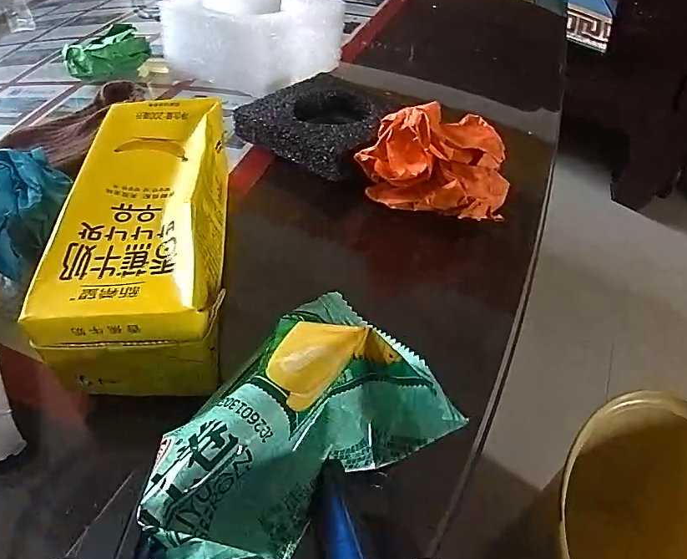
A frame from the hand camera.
| measured depth of pixel (429, 129) | 7.8 inches. |
| measured depth of pixel (43, 203) | 6.5 inches. |
| measured depth of pixel (284, 311) | 6.8 inches. |
| measured depth of pixel (172, 146) | 6.9 inches. |
| measured depth of pixel (280, 406) | 3.9 inches. |
| measured depth of pixel (350, 136) | 8.6 inches. |
